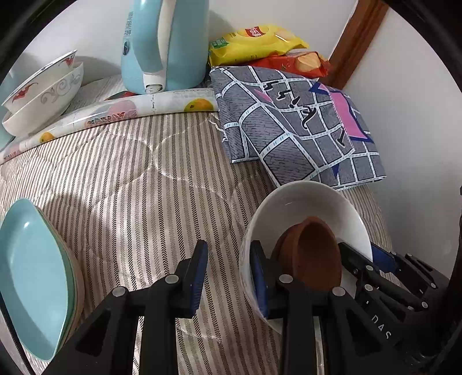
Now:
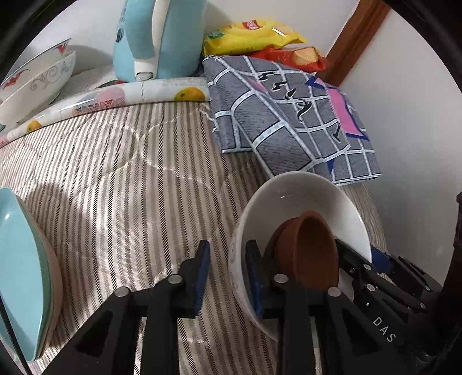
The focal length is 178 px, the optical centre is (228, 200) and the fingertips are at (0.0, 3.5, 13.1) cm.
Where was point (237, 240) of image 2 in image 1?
[246, 245]
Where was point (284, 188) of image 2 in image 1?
[289, 196]
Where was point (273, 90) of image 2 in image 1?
[278, 99]
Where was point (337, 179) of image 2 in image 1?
[342, 183]
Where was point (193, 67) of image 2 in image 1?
[199, 77]
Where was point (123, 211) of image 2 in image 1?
[141, 219]
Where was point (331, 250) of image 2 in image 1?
[334, 253]
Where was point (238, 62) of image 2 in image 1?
[243, 73]
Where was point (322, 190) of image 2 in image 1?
[324, 197]
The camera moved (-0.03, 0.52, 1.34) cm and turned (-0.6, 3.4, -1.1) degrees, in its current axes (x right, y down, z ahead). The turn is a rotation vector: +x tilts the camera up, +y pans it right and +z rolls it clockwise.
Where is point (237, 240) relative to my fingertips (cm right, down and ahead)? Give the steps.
Same point in image 1: (246, 245)
Lens distortion: small
Without the rotation = (246, 245) rotated by (0.6, -3.4, 1.1) degrees = (235, 243)
Disparity in y = 243 - 240 = 3 px, too small to triangulate
Depth by eye ≈ 8.6 cm
Right of the camera = (x - centre x) * depth / focal length = (237 - 228) * 8.6 / 178 = 0.4 cm
Down from the camera = (y - centre y) * depth / focal length = (240 - 200) * 8.6 / 178 = 1.9 cm
From the fingertips = (right, down, depth) - fingertips = (0.4, 1.9, 8.6) - (0.0, 3.5, 13.1) = (0.4, -1.6, -4.5) cm
Between the fingers? no
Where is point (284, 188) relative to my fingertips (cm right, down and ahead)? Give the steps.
Same point in image 1: (289, 196)
Lens distortion: small
Without the rotation = (289, 196) rotated by (0.6, -3.4, 1.1) degrees = (278, 195)
Disparity in y = 195 - 188 = 7 px, too small to triangulate
Depth by eye ≈ 12.0 cm
Right of the camera ≈ 3.9 cm
Down from the camera ≈ -0.9 cm
From the fingertips = (right, down, depth) - fingertips = (3.9, -0.9, 12.0) - (0.0, 3.5, 13.1) = (3.9, -4.4, -1.1) cm
Between the fingers? no
